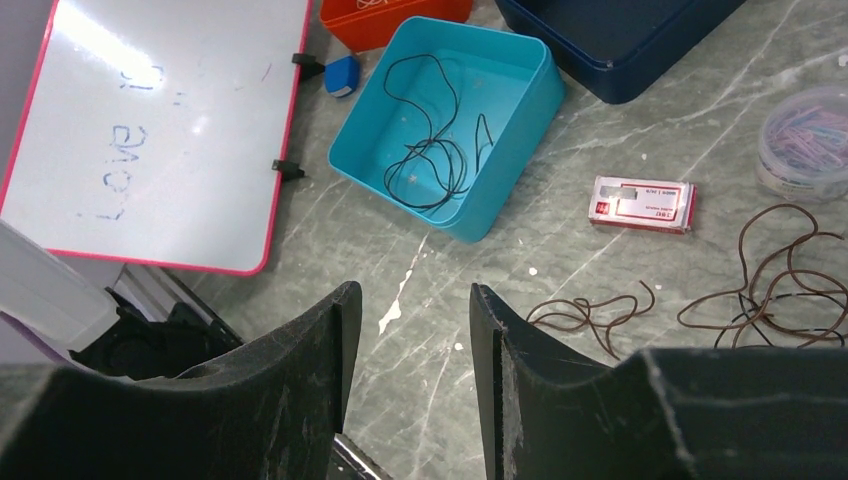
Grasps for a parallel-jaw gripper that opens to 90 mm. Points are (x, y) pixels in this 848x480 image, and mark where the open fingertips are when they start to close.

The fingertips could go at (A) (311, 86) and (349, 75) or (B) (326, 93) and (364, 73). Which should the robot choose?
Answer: B

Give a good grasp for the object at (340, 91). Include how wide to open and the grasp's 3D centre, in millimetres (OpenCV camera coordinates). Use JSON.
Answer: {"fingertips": [[323, 96], [367, 76]], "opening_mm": 73, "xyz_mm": [-113, -195, 558]}

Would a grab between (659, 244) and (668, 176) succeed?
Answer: Yes

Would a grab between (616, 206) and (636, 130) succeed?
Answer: No

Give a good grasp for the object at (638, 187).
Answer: [[635, 243], [648, 172]]

